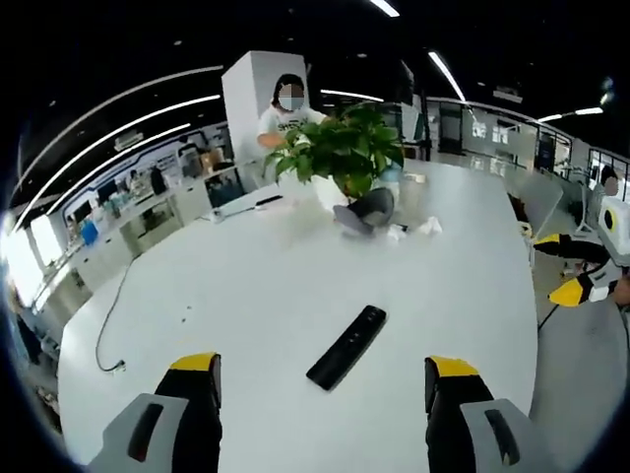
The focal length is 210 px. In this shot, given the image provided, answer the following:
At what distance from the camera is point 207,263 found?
0.506m

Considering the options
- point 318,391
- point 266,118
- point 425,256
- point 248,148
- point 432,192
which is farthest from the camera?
point 248,148

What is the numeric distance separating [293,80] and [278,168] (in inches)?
38.65

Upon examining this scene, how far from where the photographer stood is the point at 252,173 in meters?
2.694

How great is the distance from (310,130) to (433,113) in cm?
574.9

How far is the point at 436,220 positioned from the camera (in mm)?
487

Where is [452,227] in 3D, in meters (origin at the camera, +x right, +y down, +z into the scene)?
(0.348, -0.074, 0.498)

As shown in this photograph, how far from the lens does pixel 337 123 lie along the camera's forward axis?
0.471 metres

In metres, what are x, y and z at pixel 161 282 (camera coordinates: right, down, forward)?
(-0.476, 0.082, 0.462)

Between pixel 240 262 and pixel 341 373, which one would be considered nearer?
pixel 341 373

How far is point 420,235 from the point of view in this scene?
48.5 cm

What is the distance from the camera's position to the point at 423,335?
0.271 metres

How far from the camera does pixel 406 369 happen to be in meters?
0.234

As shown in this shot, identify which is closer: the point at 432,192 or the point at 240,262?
the point at 240,262

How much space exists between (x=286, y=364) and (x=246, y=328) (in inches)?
4.06

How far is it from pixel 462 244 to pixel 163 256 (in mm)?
936

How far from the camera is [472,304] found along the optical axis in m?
0.291

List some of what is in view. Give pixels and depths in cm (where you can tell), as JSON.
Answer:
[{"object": "leafy potted plant", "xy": [345, 148], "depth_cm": 45.1}, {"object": "slim black remote", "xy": [346, 347], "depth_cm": 26.6}, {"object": "big white table", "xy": [246, 286], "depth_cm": 41.4}, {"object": "cable", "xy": [105, 323]}]
